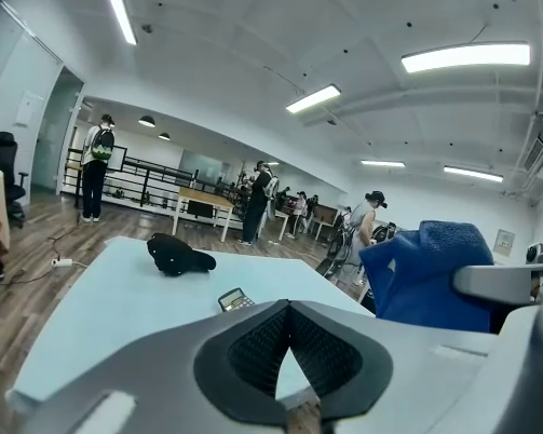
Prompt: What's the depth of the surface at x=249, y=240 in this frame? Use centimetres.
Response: The depth is 326.5 centimetres.

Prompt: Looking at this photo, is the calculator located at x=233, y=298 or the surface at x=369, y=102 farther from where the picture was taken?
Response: Probably the surface at x=369, y=102.

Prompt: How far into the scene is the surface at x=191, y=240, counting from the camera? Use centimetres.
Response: 262.0 centimetres from the camera.

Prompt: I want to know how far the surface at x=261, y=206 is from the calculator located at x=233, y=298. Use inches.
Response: About 108.3 inches apart.

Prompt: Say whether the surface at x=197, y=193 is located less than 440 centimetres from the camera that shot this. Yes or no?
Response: Yes

